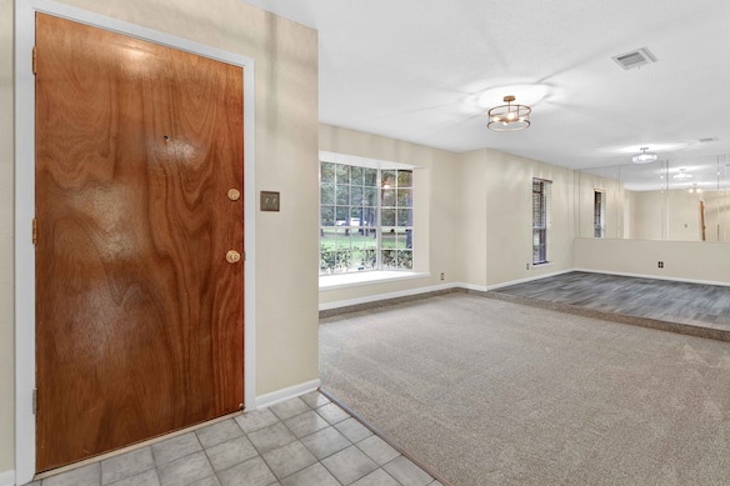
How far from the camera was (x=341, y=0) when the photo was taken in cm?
209

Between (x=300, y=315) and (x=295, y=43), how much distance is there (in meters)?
1.91

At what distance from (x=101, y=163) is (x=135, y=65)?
21.7 inches

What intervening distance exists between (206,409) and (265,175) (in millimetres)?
1460

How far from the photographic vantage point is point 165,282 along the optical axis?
180 centimetres

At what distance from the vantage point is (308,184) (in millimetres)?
2332

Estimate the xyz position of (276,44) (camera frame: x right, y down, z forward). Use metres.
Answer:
(-0.60, -1.34, 2.20)

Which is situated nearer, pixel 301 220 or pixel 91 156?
pixel 91 156

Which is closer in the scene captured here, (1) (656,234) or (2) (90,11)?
(2) (90,11)

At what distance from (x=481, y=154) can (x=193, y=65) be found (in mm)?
5041

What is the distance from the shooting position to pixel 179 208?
1832 millimetres

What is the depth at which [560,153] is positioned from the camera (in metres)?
6.20

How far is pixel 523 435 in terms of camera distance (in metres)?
1.99

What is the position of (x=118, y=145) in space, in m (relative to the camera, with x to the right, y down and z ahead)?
(-1.27, -0.50, 1.66)

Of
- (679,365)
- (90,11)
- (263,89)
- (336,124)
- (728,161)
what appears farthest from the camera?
(728,161)

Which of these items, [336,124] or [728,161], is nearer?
[336,124]

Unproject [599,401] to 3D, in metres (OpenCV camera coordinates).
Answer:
(1.63, 1.11, 2.39)

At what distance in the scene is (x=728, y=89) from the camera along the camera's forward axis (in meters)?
3.33

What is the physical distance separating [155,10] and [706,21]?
137 inches

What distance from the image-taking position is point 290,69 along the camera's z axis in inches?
88.5

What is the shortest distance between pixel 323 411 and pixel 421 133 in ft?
13.4

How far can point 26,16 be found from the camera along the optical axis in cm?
145

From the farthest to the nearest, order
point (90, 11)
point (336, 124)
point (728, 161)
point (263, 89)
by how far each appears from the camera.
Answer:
point (728, 161) > point (336, 124) > point (263, 89) > point (90, 11)
